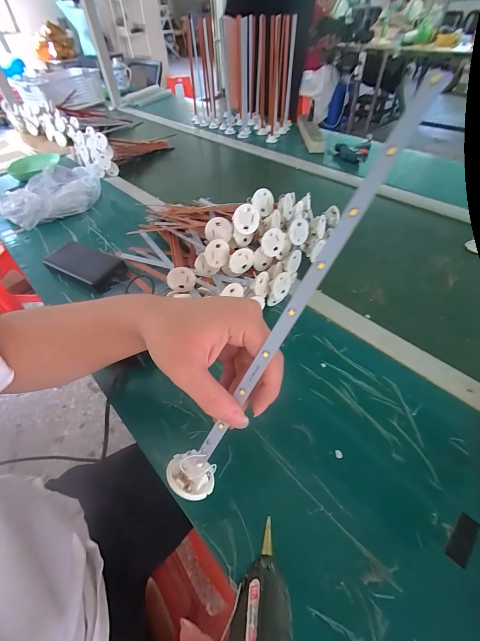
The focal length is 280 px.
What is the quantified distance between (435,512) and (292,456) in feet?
0.44

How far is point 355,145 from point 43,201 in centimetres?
88.3

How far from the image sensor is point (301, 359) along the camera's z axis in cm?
37.2

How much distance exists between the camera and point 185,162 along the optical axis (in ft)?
3.36

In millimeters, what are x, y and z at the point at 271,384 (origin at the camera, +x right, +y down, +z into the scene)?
(22, 45, 194)

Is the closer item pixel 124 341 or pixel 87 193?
pixel 124 341

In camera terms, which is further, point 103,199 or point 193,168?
point 193,168

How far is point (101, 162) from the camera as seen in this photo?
79.3cm

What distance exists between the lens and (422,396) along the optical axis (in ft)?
1.09

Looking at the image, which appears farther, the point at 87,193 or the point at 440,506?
the point at 87,193

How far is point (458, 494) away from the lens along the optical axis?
266 millimetres

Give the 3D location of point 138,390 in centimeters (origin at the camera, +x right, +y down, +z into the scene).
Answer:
(-12.9, 8.9, 35.6)

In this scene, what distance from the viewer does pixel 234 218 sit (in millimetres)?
373

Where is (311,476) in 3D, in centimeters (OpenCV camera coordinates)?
(7.2, 15.8, 28.2)

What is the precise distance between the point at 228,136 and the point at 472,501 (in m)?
1.19

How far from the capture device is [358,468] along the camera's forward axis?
285 millimetres

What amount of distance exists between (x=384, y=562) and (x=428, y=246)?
524 millimetres

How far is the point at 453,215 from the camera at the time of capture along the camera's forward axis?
604mm

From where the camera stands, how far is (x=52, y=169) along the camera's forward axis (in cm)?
68.1

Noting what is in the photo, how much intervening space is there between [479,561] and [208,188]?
1.13 metres

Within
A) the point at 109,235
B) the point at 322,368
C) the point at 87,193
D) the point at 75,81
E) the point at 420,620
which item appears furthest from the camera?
the point at 75,81

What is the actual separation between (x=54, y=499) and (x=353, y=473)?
35.7cm

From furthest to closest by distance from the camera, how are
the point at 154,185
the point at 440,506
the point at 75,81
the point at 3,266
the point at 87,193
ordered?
the point at 75,81 → the point at 3,266 → the point at 154,185 → the point at 87,193 → the point at 440,506
